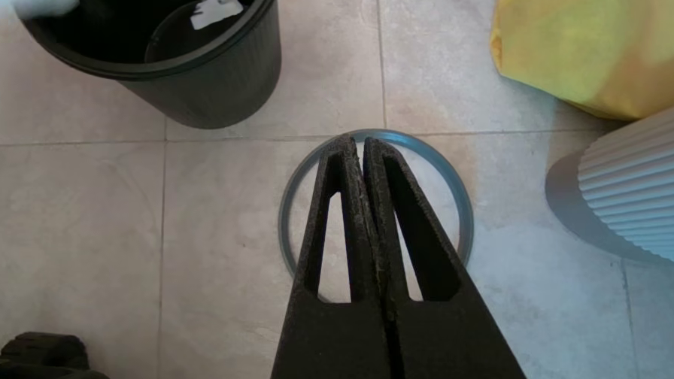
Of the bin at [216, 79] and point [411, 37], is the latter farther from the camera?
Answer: yes
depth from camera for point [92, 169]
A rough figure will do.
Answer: ~65cm
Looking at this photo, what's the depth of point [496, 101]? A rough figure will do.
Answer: ~67cm
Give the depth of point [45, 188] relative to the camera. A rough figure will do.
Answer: ~64cm
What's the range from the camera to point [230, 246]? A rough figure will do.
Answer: ~64cm
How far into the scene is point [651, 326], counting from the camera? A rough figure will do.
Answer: ~64cm
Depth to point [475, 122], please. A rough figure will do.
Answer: ~67cm
